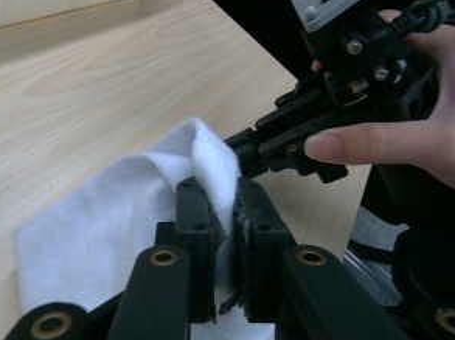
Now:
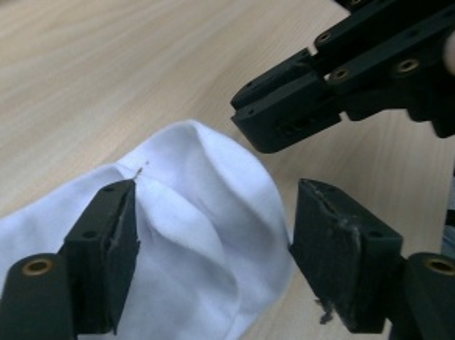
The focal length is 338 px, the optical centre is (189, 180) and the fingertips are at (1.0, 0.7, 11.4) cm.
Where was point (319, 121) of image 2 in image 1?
[255, 170]
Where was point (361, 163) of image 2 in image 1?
[296, 193]
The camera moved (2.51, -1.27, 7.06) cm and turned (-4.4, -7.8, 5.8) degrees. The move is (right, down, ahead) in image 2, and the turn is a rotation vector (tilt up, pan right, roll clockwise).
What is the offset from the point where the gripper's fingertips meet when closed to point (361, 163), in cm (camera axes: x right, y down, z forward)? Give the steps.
Match in image 1: (296, 193)
Lens distortion: small, but the parallax is too slight for a reliable depth
Depth by eye ≈ 21.5 cm
Right of the camera = (x - centre x) · depth / focal length = (361 - 189) · 21.5 / 338 = 10.9 cm
Down from the camera = (y - centre y) · depth / focal length = (163 - 180) · 21.5 / 338 = -1.1 cm
From the fingertips = (right, down, depth) - fingertips = (10.9, -1.1, 21.5) - (1.0, 0.7, 11.4) = (9.9, -1.8, 10.1) cm
Is that point where the fingertips would close? no
